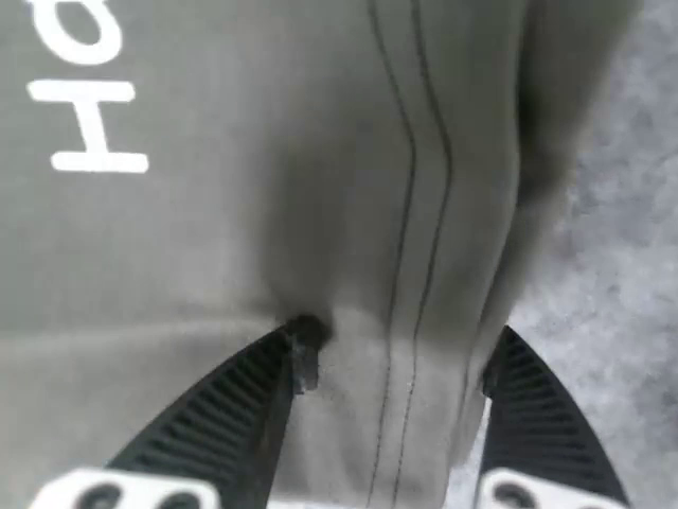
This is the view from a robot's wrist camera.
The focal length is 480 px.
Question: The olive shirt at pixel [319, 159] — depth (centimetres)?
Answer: I'd say 10.6 centimetres.

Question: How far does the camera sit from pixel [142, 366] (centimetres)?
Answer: Somewhere near 13.1 centimetres.

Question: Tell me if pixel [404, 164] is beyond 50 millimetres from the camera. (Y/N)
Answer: Y

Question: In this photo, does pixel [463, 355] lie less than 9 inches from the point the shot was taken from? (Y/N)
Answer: Y

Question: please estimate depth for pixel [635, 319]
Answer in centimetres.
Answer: That's 13.4 centimetres.

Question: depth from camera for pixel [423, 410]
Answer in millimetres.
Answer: 145 millimetres from the camera.

